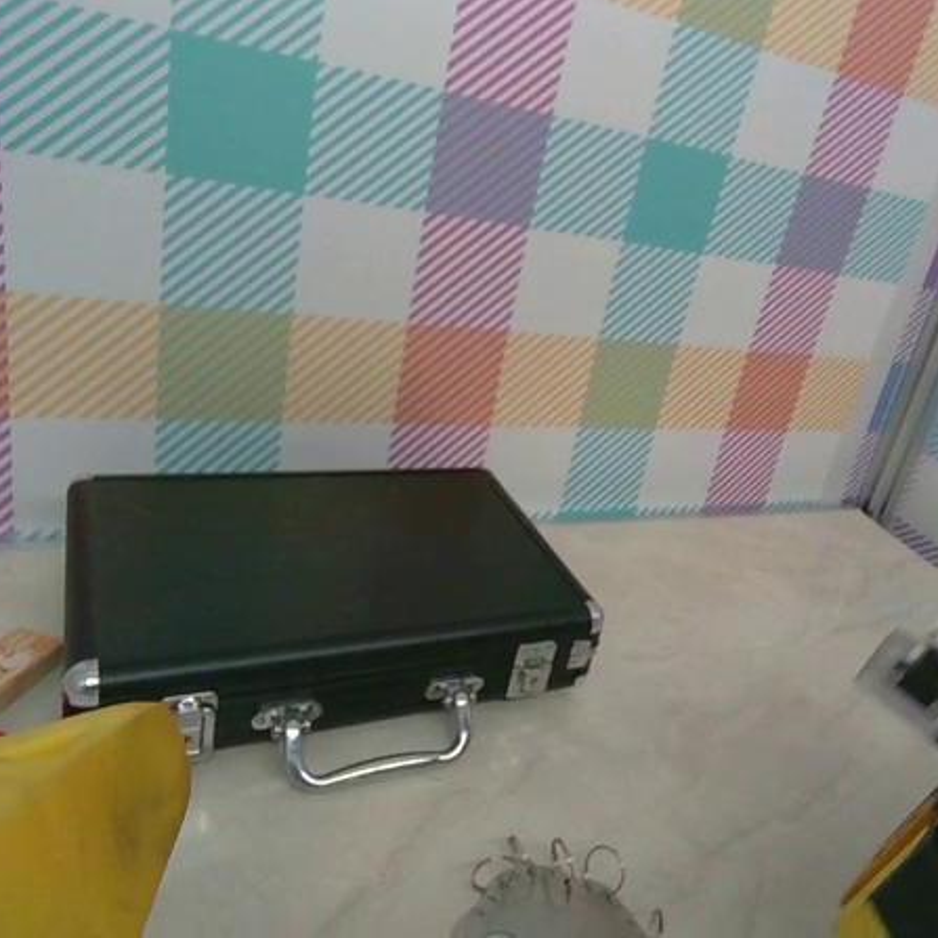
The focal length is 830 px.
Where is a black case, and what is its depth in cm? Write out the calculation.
Location: (336, 590)
Edges: (66, 613), (592, 602)
Span in the image = sqrt((592 - 66)^2 + (613 - 602)^2) = 526 px
Actual span: about 29.3 cm
Distance = focal length * actual span / span in the image = 830 * 29.3 / 526 = 46.2 cm
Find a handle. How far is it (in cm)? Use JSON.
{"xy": [284, 718], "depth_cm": 43.0}
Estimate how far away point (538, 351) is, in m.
0.72
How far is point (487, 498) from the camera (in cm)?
62.7
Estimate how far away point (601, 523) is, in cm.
77.5
